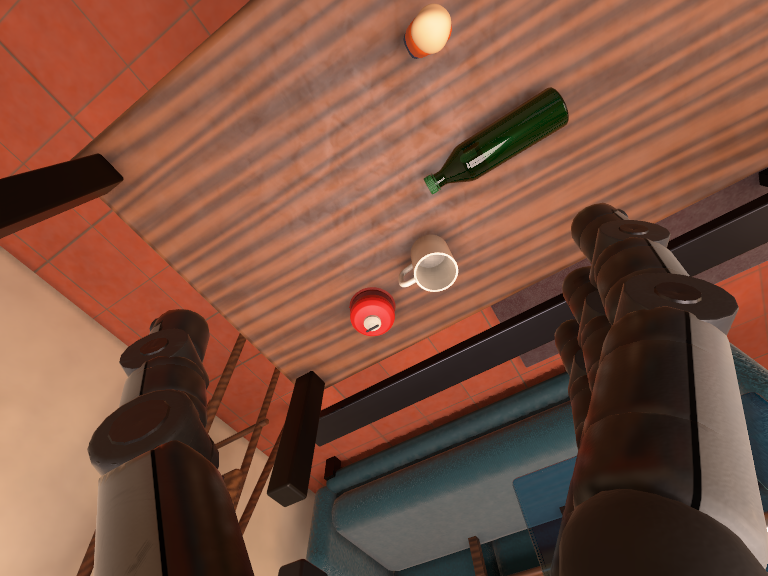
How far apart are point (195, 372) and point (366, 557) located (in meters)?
2.585

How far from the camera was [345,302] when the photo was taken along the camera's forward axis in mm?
793

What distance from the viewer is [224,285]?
30.12 inches

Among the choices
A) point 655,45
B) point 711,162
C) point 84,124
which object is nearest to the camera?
point 655,45

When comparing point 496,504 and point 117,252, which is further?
point 496,504

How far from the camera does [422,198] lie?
683 mm

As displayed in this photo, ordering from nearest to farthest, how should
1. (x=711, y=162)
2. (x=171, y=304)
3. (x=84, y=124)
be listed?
(x=711, y=162) → (x=84, y=124) → (x=171, y=304)

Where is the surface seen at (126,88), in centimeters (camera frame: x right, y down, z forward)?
(-90.7, -70.3, 127.8)

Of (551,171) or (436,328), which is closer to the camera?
(551,171)

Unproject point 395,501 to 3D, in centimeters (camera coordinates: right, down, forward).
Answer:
(6.1, 113.3, 192.6)

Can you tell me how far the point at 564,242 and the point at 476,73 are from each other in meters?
0.366

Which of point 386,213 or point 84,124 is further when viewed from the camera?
point 84,124

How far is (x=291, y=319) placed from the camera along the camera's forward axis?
2.663ft

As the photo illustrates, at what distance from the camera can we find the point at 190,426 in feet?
0.279

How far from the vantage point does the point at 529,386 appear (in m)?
2.043

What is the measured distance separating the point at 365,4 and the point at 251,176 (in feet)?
1.072

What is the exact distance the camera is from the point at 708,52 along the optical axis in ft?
1.896

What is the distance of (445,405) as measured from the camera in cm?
210.2

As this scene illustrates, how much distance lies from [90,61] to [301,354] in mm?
1285

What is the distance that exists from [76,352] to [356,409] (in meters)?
1.480

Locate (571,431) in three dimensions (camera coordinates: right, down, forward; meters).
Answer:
(0.874, 0.669, 1.690)

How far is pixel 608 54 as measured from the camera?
57.6cm

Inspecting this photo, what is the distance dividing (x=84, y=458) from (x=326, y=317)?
138.5 cm
